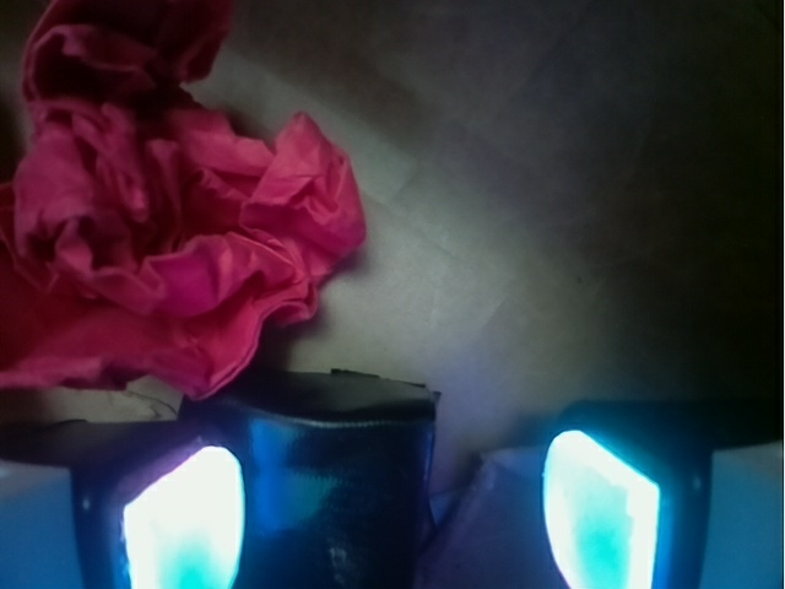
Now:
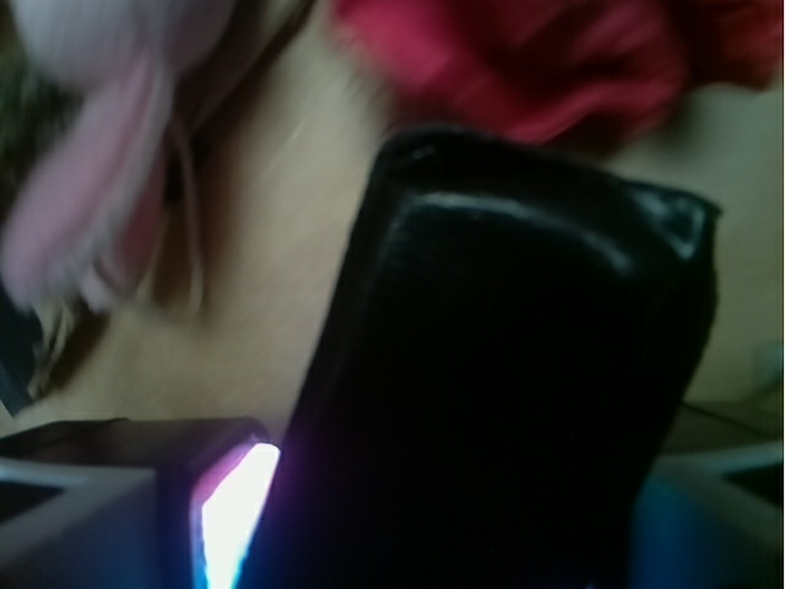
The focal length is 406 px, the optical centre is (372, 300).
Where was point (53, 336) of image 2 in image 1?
out of view
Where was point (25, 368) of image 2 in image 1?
out of view
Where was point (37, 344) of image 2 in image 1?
out of view
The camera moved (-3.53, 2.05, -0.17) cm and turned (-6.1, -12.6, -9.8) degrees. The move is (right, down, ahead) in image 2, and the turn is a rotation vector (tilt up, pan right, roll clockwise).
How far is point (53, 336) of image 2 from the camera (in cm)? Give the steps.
Match in image 1: out of view, so can't triangulate
Depth by eye ≈ 8.2 cm
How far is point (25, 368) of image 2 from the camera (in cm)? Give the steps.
Match in image 1: out of view, so can't triangulate
Depth by eye ≈ 8.3 cm
